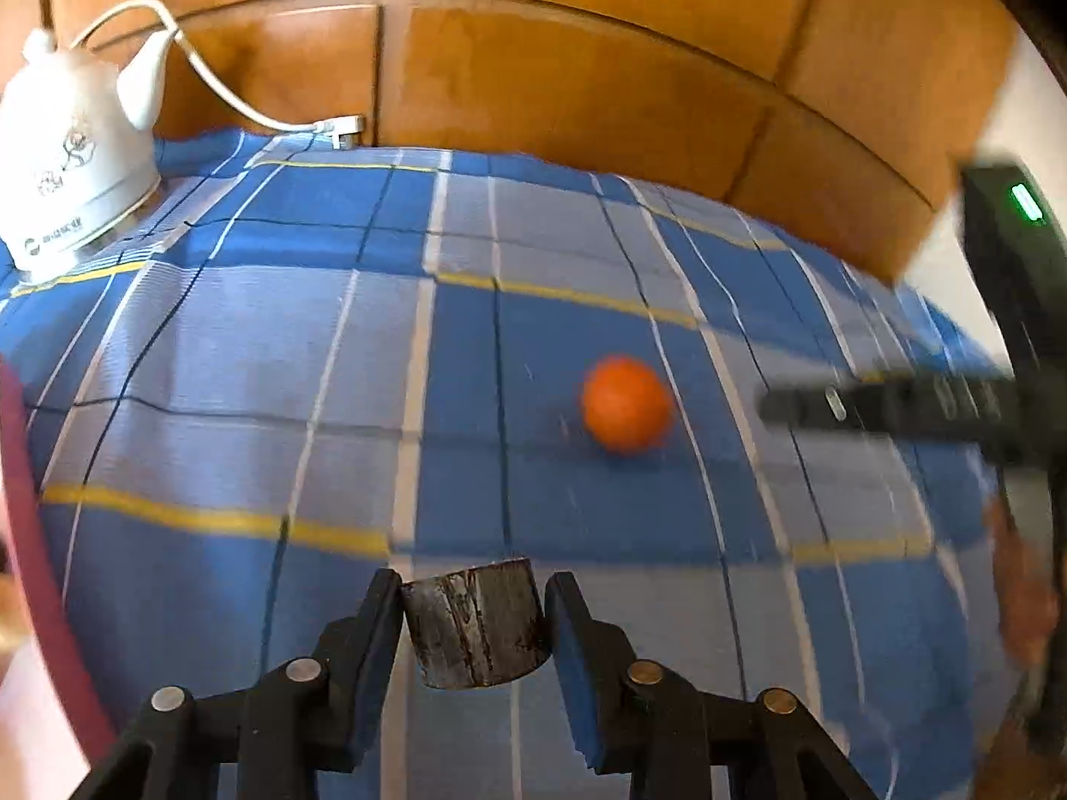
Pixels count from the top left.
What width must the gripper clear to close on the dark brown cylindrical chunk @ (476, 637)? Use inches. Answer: 1.3
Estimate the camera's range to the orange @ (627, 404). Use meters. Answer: 0.171
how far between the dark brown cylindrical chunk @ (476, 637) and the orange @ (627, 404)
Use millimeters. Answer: 111
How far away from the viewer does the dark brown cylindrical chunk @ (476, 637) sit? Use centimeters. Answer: 10.0
